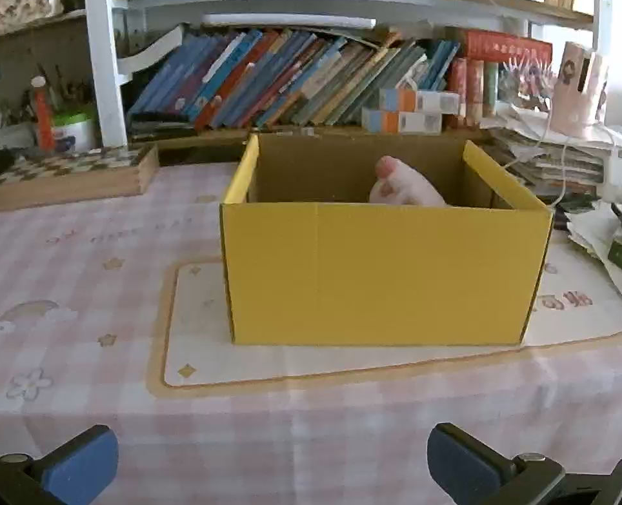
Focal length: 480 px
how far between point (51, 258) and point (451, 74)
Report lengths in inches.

30.8in.

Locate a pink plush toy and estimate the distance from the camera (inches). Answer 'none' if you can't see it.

(402, 186), 18.0in

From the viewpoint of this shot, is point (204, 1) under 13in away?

No.

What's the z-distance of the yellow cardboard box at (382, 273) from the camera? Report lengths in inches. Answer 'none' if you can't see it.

13.3in.

